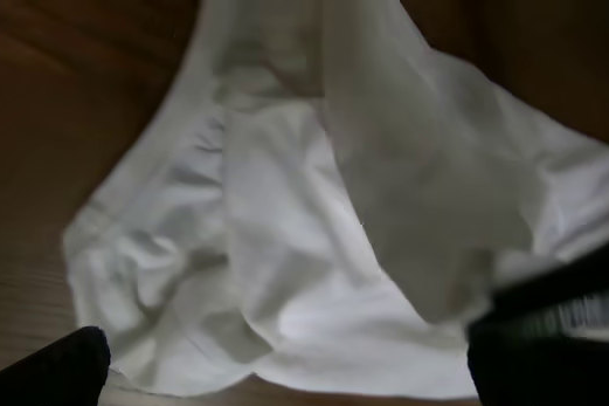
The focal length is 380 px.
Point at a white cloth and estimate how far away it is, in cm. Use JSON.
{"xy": [232, 284], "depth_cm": 20.3}
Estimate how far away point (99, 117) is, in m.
0.196
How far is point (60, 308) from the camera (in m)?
0.199
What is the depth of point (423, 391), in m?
0.256
